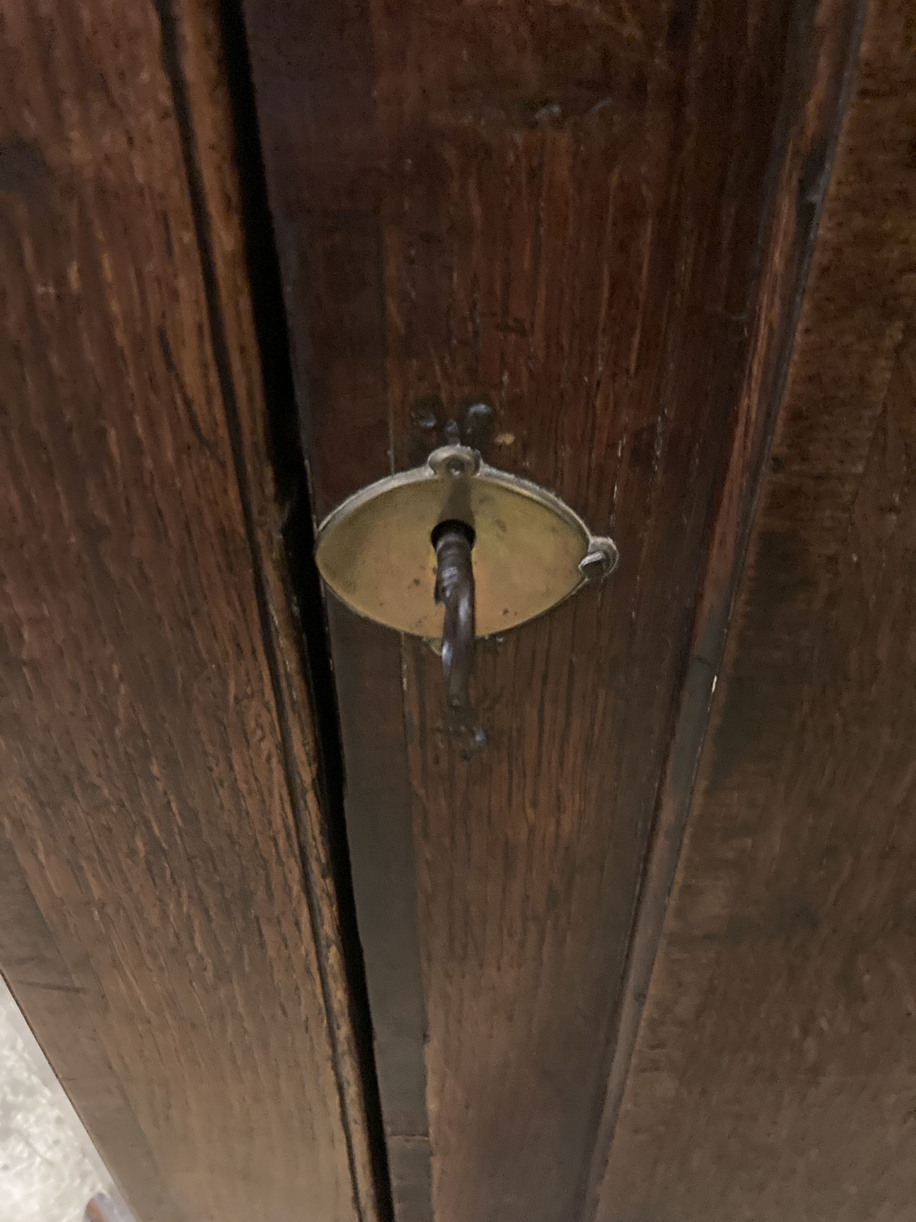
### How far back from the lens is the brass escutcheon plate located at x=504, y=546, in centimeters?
25.6 cm

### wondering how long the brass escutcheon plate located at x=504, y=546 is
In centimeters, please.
6.4 cm

